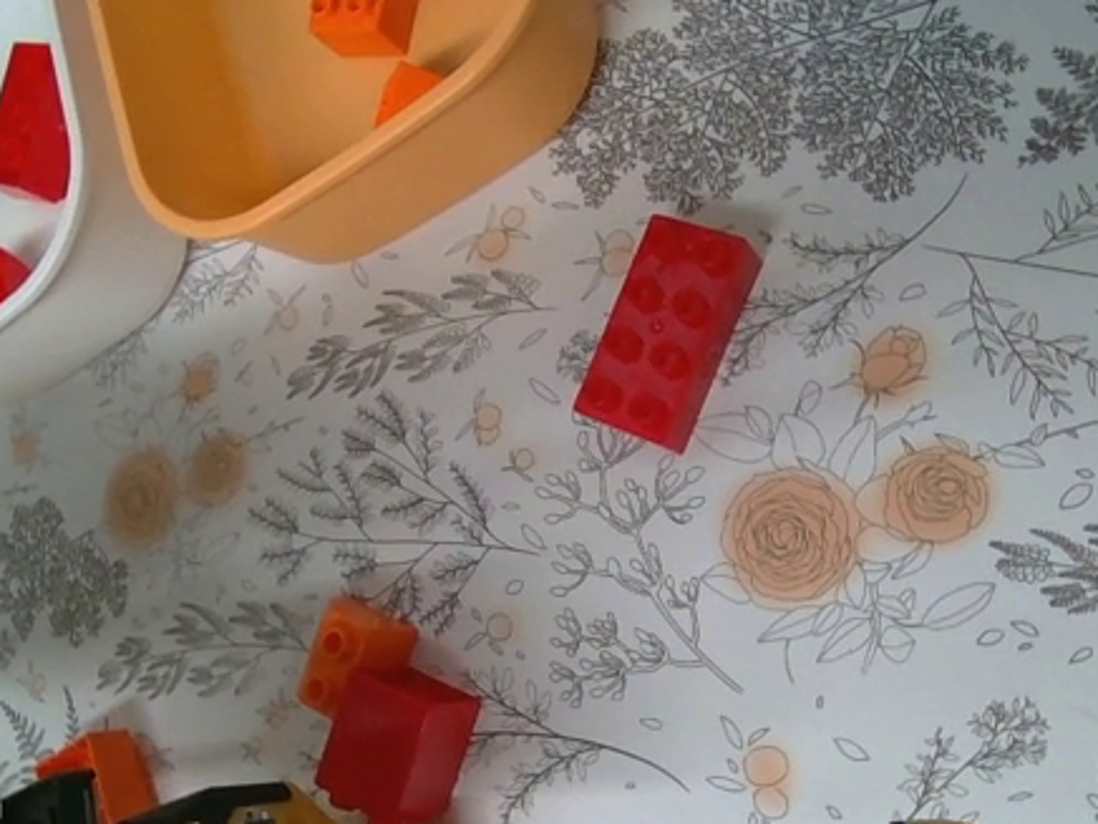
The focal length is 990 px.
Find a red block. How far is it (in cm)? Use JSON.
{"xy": [688, 283], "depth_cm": 28.4}
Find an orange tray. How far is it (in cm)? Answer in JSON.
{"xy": [253, 142], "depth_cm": 38.4}
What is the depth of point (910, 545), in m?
0.267
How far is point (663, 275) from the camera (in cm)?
28.7
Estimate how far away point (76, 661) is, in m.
0.400
